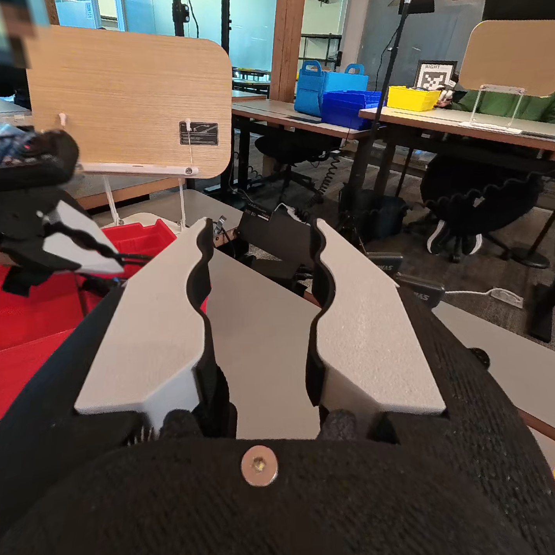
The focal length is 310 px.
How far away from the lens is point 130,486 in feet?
0.164

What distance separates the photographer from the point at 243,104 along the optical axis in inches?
86.46

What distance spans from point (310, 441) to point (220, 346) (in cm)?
41.2

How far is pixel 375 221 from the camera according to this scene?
210.9 cm

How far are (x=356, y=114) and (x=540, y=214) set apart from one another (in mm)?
2411

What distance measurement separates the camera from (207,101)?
0.534 metres

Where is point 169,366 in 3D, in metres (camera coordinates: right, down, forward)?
(-0.024, 0.019, 0.071)

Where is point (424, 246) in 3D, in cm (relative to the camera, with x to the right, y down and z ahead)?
(103.8, -23.7, 228.2)

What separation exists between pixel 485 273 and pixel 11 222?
2386 mm

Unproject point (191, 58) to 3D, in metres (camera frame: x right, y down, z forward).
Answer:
(-0.152, -0.384, 0.505)

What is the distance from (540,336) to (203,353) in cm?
201.4

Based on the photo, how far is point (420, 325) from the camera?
0.275 feet

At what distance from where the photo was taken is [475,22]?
2746 millimetres

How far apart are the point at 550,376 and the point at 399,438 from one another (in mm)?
560

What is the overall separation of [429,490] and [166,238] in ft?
1.670

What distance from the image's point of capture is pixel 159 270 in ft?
0.323

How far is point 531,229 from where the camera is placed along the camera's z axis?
270.8 cm

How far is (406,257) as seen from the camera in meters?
2.139
